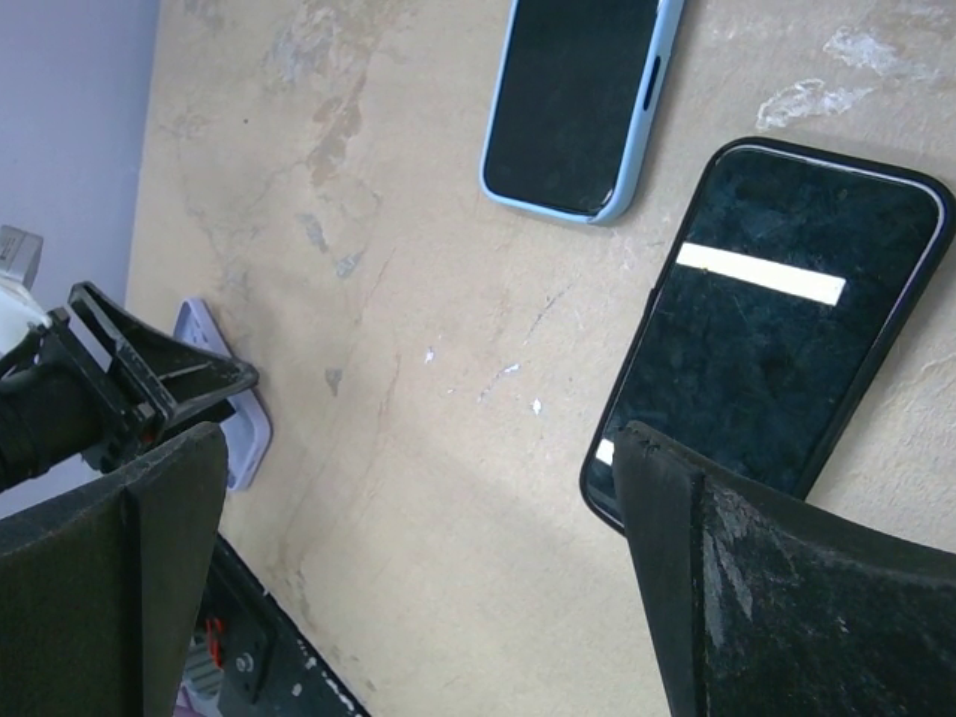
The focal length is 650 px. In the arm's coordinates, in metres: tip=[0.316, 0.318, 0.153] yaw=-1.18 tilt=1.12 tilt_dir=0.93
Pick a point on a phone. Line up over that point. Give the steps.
Phone: at (817, 230)
Going straight down, the gripper lands at: (674, 406)
Offset right in the picture ≈ 0.046 m
Offset up in the picture ≈ 0.058 m
Picture right, in the arm's axes = (cos(yaw), sin(yaw)) = (cos(-1.18), sin(-1.18)) = (0.381, -0.925)
Picture up, in the arm's axes = (-sin(yaw), cos(yaw)) = (0.925, 0.381)
Move = offset right × picture right + offset up × picture up = 0.046 × (0.381, -0.925) + 0.058 × (0.925, 0.381) = (0.071, -0.020) m
New position = tip + move = (0.316, 0.318) + (0.071, -0.020) = (0.387, 0.298) m
Length of the move = √(0.071² + (-0.020)²) = 0.074 m
Lined up before moving (within 0.02 m)? 0.074 ≥ 0.02, so no
